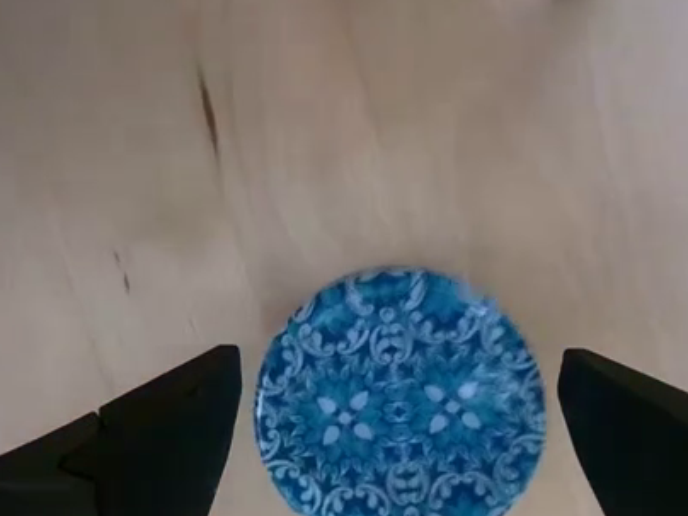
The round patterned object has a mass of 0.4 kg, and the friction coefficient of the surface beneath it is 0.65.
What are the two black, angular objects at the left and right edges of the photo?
They are the fingers of the gripper.
Less than 0.07 m between the lens and point column 298, row 356?
nope
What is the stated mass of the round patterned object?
0.4 kg
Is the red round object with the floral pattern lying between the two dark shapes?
The round object with the floral pattern between the dark shapes is blue, not red.
Pick the nearer of the blue patterned candle holder at column 397, row 409 and the wooden table at column 2, row 167.
the blue patterned candle holder
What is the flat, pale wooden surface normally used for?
Supporting objects placed on it
